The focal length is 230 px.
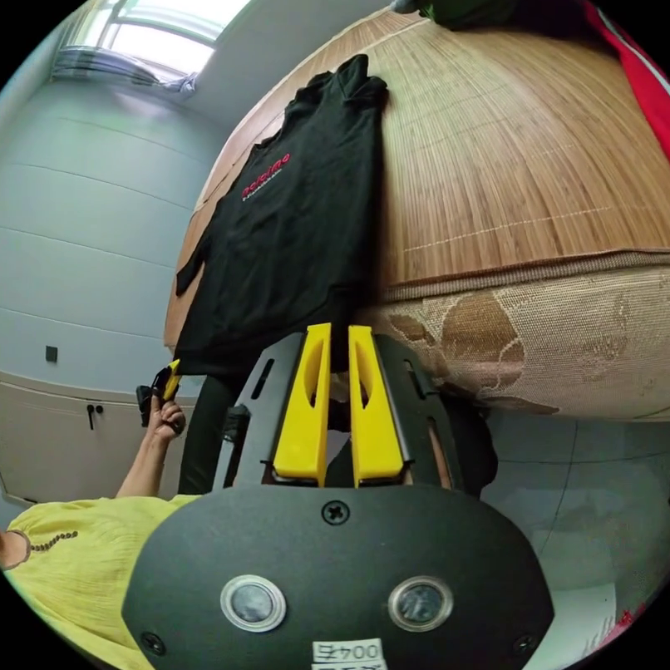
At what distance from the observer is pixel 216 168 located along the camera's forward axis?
1.16 meters

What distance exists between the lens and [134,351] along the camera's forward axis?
143.7cm

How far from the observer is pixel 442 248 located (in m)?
0.19

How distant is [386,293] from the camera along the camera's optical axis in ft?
0.74

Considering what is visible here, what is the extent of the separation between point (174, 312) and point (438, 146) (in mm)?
1249

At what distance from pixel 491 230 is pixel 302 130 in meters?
0.48

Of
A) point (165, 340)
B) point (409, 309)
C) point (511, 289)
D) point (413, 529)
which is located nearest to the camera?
point (413, 529)

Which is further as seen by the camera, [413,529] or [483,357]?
[483,357]

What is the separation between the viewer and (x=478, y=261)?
16.7cm

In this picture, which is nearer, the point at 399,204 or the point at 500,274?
the point at 500,274

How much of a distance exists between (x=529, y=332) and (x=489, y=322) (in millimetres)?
33

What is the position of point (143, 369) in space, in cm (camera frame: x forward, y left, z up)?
(148.8, 155.5, -27.4)

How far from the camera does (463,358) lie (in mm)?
179

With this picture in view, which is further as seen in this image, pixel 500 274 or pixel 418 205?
pixel 418 205

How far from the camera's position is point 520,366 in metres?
0.15

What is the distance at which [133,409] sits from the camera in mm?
1354

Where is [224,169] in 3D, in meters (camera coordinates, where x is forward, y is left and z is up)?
(0.974, 0.586, 0.880)

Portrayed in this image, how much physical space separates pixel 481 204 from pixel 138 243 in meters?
2.29

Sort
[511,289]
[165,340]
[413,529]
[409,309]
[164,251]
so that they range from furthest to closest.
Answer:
[164,251], [165,340], [409,309], [511,289], [413,529]

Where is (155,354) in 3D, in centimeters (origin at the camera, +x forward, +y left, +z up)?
(157.6, 149.0, -15.6)

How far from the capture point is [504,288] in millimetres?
151

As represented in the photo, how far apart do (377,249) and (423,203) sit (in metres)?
0.07

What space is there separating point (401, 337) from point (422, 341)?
21 millimetres
